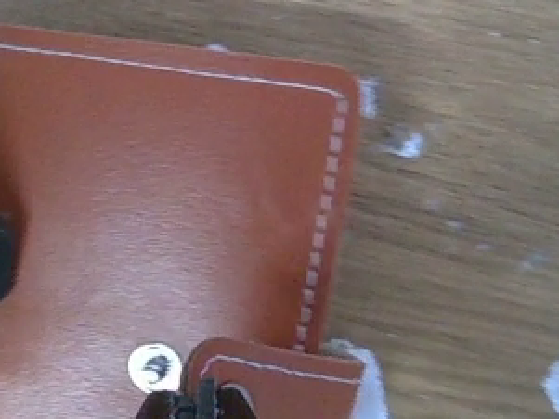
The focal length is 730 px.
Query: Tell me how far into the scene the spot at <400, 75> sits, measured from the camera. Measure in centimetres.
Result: 12.6
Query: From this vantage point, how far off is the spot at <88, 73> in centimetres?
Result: 11.5
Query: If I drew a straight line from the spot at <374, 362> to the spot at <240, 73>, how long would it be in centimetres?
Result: 5.6
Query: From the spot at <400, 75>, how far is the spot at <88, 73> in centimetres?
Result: 5.2
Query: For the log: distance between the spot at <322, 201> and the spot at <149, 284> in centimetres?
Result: 3.0
